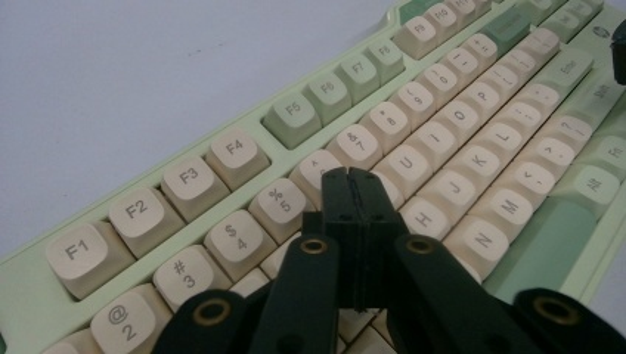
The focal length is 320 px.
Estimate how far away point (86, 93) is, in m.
0.182
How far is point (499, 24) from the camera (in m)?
0.172
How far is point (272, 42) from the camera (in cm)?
21.2
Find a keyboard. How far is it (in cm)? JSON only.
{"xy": [468, 105], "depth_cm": 14.4}
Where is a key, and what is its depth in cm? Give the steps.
Location: (146, 221)
Endpoints: (126, 193), (160, 241)
Span in the image = sqrt((160 - 126)**2 + (241 - 193)**2) = 59 px
Physical span ~ 1.9 cm
Distance from the camera = focal length * physical span / span in the image = 320 * 1.9 / 59 = 10.3 cm
